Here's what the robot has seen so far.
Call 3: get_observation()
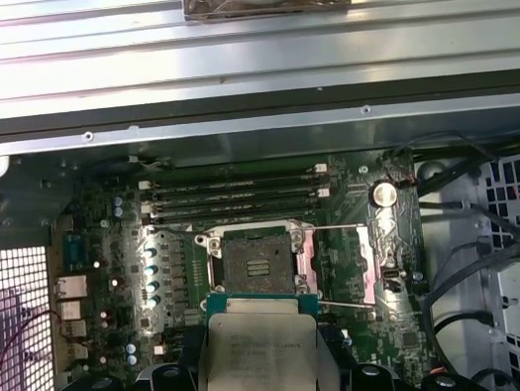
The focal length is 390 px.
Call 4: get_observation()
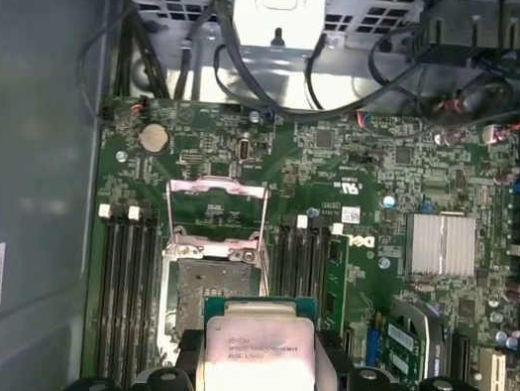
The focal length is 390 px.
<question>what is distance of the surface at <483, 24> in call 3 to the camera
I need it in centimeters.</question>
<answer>37.8 centimeters</answer>
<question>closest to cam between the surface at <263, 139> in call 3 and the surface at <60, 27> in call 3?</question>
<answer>the surface at <263, 139> in call 3</answer>
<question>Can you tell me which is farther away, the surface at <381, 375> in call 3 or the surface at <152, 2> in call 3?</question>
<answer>the surface at <152, 2> in call 3</answer>
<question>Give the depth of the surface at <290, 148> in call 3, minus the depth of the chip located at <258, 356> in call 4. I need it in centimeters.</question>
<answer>15.8 centimeters</answer>
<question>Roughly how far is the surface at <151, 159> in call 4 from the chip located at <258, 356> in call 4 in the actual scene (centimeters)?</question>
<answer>17.3 centimeters</answer>
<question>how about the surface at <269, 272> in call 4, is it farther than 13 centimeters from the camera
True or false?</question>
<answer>true</answer>
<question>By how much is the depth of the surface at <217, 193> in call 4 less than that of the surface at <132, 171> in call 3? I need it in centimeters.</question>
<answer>4.8 centimeters</answer>
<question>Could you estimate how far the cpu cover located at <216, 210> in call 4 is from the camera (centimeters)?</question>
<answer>28.2 centimeters</answer>
